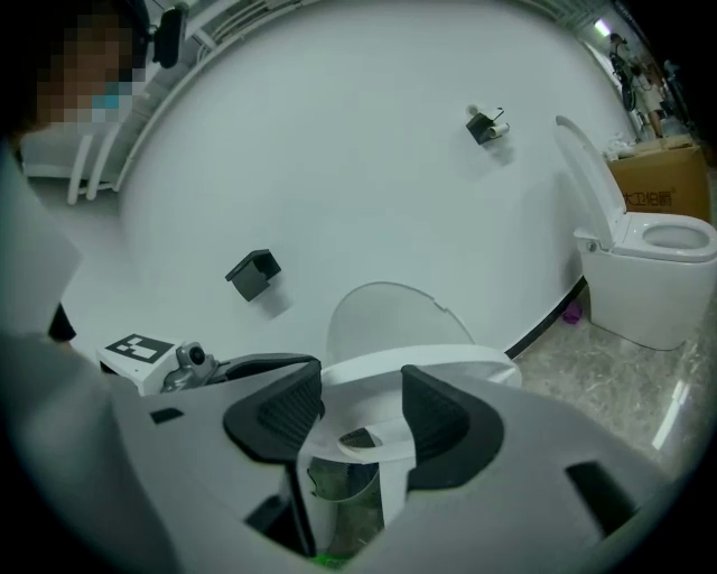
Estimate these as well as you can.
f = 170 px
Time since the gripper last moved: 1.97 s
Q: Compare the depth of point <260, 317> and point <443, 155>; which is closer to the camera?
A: Point <443, 155>.
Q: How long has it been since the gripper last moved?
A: 1.97 s
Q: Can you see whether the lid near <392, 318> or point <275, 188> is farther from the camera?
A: Point <275, 188>.
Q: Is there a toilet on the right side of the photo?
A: Yes, a white toilet stands on the right side.
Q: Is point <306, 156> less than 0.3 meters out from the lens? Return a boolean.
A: False
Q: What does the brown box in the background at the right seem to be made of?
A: It seems to be made of cardboard.
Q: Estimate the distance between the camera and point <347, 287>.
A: 0.637 meters.
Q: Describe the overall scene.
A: A fisheye view shows a bathroom-like setup with a plain white wall, dark fixtures mounted on it, and white bathroom fittings. The gripper's black-padded jaws are in the foreground over a white rounded object. A person is partly visible at the upper left, and there is some clutter in the background at the right.
